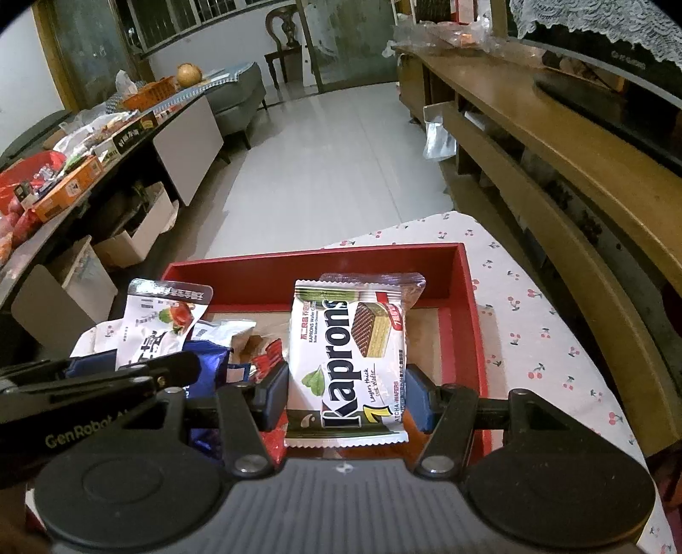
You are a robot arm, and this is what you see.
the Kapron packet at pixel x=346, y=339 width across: 0.05 m
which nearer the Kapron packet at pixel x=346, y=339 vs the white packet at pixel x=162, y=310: the Kapron packet
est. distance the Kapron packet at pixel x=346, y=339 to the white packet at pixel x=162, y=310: 0.12 m
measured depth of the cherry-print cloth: 0.25 m
